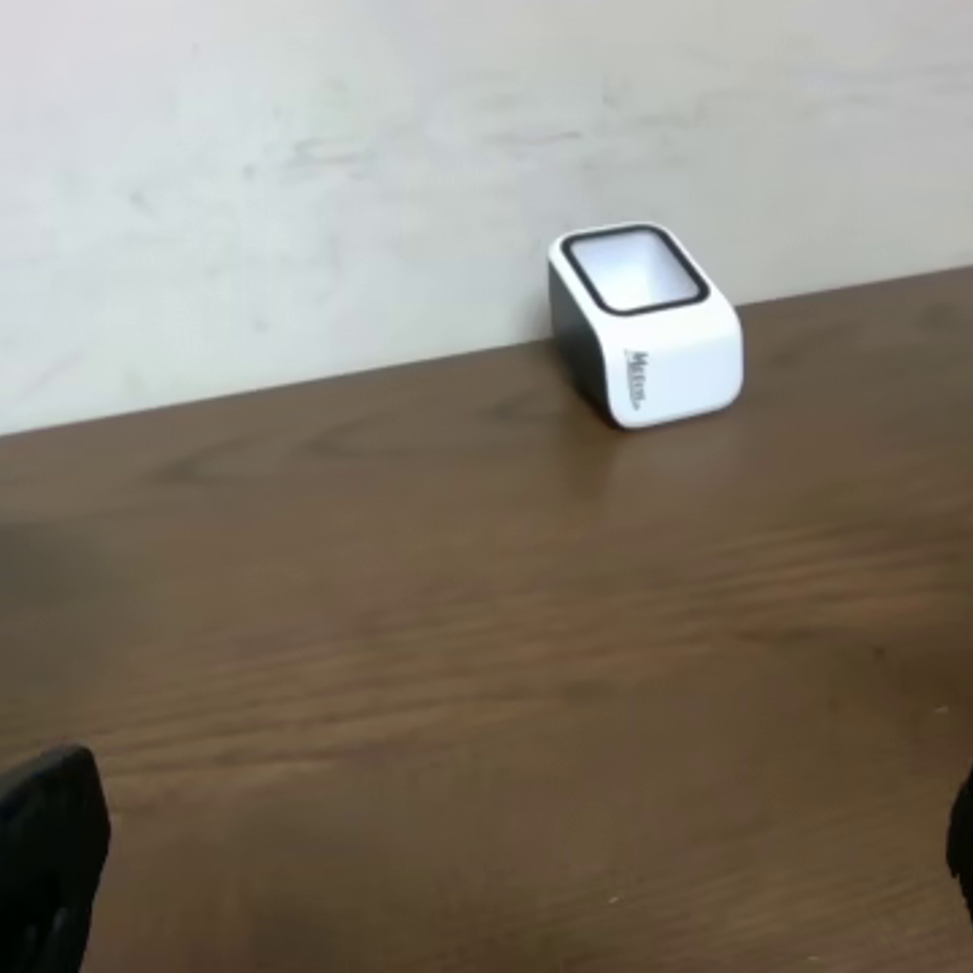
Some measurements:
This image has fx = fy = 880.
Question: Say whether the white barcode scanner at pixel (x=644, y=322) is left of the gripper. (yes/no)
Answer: no

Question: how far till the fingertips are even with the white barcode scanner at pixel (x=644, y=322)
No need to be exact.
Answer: Approx. 16 inches.

